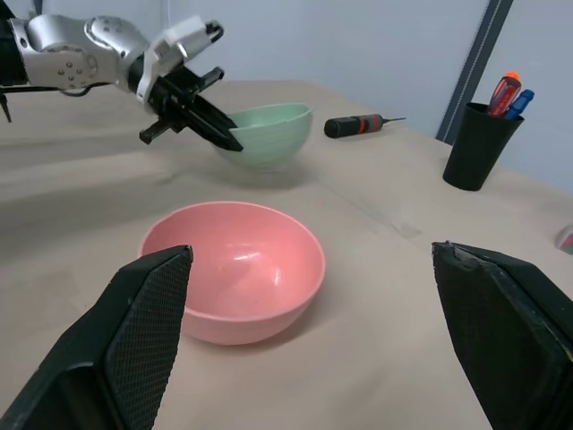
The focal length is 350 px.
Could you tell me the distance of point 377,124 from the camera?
695 mm

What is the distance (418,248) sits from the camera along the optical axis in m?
0.383

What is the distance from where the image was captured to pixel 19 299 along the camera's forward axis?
0.840 feet

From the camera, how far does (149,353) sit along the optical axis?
0.070 m

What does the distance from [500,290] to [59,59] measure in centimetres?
41.0

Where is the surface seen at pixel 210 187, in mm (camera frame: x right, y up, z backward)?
(-83, 32, -417)

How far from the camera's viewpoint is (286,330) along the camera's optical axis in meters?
0.264

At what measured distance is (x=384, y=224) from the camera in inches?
16.29

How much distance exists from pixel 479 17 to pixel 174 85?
2.583ft

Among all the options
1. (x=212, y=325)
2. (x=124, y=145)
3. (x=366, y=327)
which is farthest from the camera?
(x=124, y=145)

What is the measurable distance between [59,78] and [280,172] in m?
0.269

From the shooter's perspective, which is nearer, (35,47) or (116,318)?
(116,318)

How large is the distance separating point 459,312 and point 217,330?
160mm

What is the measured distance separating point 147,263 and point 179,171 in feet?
1.232

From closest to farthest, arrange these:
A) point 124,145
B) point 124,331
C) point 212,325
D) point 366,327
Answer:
point 124,331 → point 212,325 → point 366,327 → point 124,145

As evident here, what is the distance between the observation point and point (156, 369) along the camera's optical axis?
0.240 feet

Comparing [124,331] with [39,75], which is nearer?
[124,331]

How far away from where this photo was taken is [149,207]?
36.8 cm

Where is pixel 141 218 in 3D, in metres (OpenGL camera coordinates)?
(-0.140, -0.004, -0.352)

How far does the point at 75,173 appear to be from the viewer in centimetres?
40.4

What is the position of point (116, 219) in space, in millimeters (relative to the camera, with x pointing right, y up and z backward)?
(-161, -5, -344)

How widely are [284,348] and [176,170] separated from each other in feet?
0.902

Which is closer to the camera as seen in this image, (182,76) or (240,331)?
(240,331)
